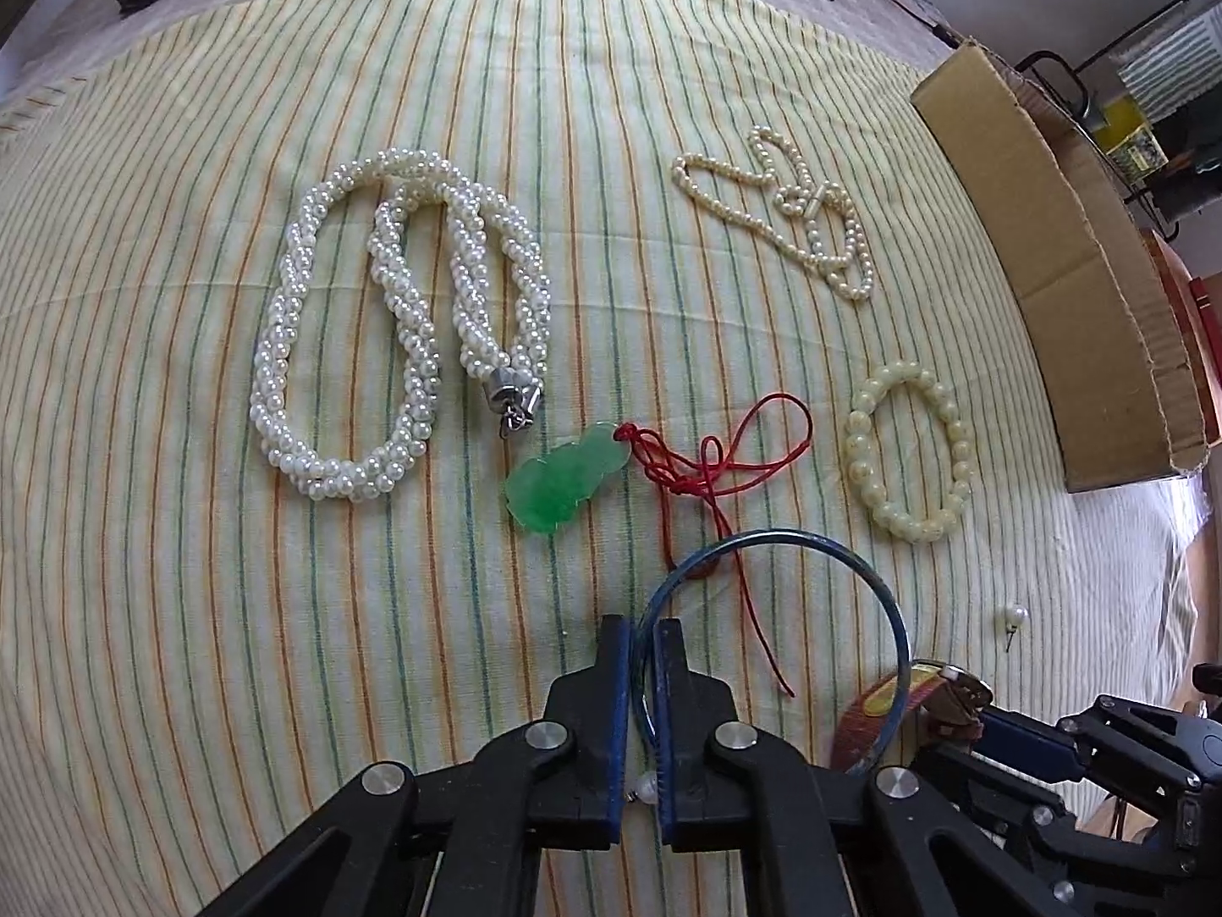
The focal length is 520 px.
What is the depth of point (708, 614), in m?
0.123
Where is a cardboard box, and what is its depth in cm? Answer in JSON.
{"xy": [971, 113], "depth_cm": 17.3}
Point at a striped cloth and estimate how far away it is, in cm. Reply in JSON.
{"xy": [218, 698], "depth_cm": 8.3}
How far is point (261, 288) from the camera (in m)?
0.098
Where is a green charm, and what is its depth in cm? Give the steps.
Position in the image: (547, 488)
Edge pixels: (513, 516), (614, 439)
Size in pixels = sqrt((614 - 513)**2 + (516 - 439)**2) = 127 px
True size ~ 2.9 cm
Depth = focal length * true size / size in pixels = 520 * 2.9 / 127 = 11.9 cm
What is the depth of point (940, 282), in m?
0.174
